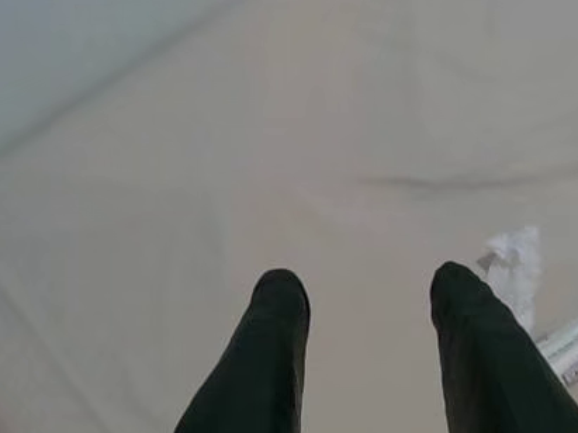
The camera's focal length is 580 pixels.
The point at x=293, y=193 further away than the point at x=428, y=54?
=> no
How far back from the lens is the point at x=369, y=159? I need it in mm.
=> 587 millimetres
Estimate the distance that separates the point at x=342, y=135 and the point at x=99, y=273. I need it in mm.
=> 294 millimetres
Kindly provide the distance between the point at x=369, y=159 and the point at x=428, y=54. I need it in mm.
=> 186 millimetres
